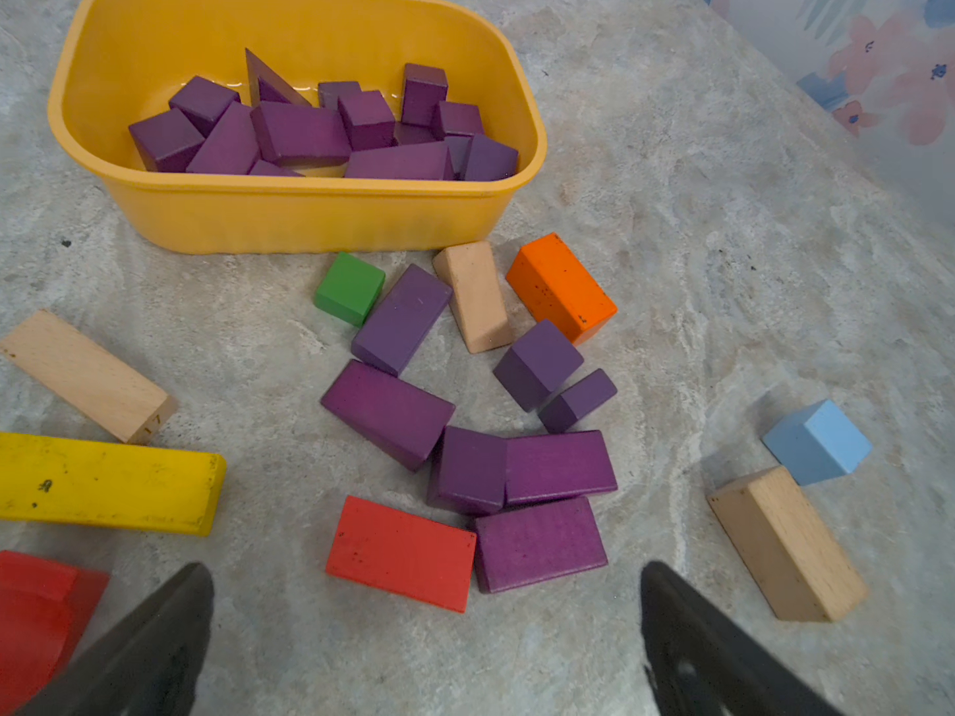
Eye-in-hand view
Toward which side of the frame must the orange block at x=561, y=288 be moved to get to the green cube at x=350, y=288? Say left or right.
Left

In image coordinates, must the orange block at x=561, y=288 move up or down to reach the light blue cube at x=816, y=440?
Down

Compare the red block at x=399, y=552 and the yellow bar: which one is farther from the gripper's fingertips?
The yellow bar

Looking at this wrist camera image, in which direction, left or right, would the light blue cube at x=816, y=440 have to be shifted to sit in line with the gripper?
Left

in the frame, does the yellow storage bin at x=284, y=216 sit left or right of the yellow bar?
Right

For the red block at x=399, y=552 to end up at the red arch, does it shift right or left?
Left

